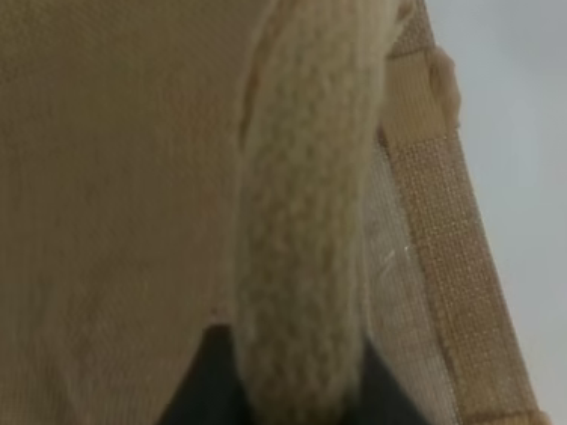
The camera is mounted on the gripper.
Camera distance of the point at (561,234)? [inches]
16.0 in.

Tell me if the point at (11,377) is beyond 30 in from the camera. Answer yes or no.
No.

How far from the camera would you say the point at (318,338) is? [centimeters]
9.4 cm.

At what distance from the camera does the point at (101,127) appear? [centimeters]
37.5 cm.

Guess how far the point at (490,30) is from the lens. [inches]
16.1 in.

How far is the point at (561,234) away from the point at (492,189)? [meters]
0.037 m.

